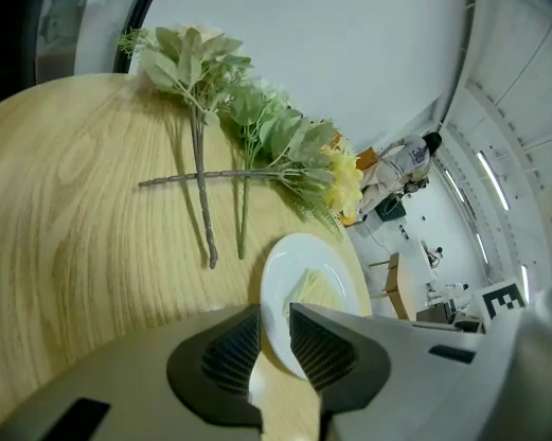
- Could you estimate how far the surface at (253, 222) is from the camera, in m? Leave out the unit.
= 0.158
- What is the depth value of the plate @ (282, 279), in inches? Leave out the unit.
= 5.3
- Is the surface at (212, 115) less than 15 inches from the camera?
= Yep
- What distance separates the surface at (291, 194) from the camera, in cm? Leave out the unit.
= 23.2
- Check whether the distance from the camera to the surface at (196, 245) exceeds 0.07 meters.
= Yep
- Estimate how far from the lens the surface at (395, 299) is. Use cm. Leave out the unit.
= 103.6
